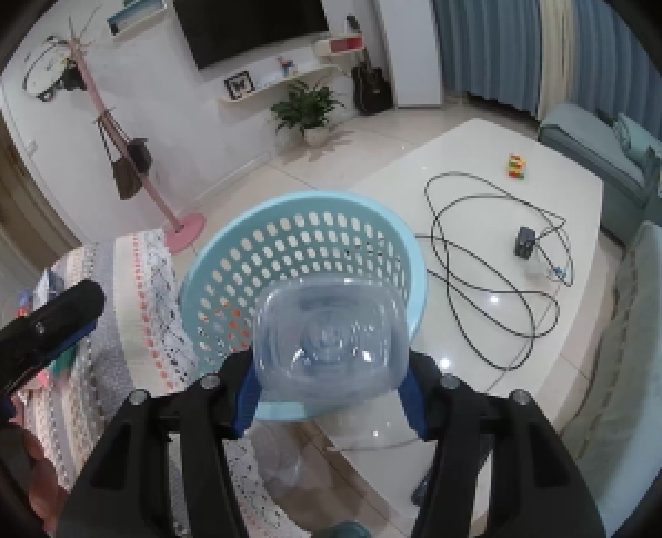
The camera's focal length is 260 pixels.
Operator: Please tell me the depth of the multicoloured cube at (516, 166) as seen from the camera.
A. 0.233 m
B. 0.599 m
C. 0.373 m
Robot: B
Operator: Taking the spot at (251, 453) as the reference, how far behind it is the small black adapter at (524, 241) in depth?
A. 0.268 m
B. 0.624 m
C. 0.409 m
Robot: A
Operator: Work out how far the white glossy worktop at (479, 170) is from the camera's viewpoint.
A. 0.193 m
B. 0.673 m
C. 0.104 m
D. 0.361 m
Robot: B
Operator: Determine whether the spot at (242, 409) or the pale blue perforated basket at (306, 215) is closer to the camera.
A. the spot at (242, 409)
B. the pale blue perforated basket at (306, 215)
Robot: A
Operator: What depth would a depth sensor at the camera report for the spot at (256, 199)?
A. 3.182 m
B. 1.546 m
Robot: B
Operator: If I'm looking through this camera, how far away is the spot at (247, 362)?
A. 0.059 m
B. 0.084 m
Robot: B
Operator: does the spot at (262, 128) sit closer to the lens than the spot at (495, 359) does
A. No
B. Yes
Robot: A
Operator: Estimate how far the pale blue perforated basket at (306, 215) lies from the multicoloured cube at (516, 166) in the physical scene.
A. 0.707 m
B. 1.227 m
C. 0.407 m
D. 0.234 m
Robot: A
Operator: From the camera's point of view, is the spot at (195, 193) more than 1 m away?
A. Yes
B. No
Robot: A
